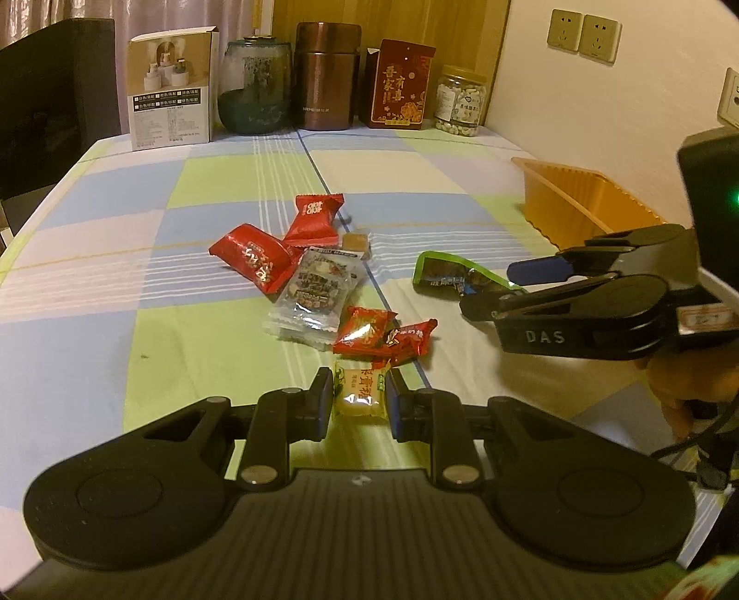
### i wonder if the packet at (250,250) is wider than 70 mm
No

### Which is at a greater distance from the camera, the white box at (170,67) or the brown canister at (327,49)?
brown canister

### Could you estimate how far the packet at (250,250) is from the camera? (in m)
0.231

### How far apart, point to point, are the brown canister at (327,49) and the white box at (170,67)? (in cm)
24.3

